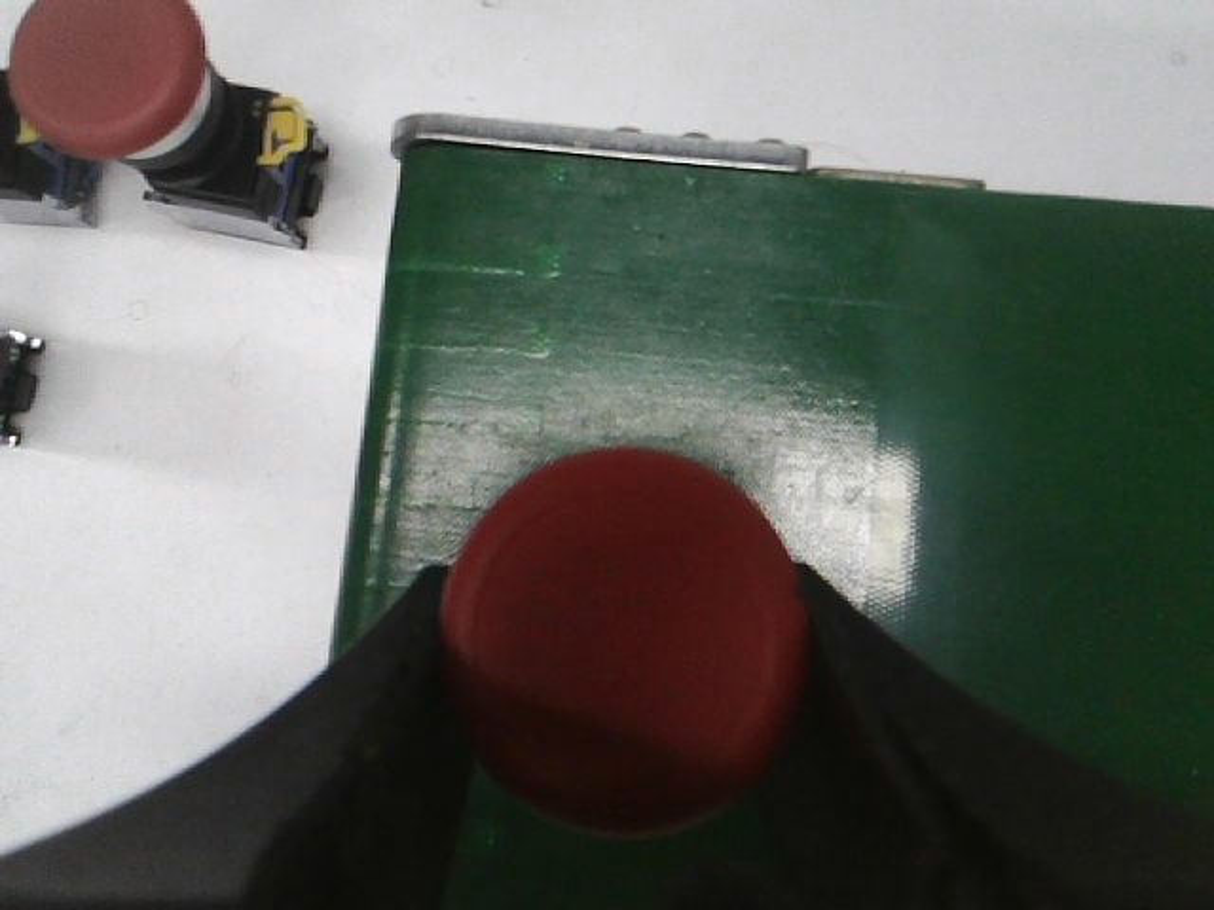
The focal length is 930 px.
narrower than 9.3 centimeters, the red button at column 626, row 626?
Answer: Yes.
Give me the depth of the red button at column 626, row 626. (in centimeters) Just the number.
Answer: 9.9
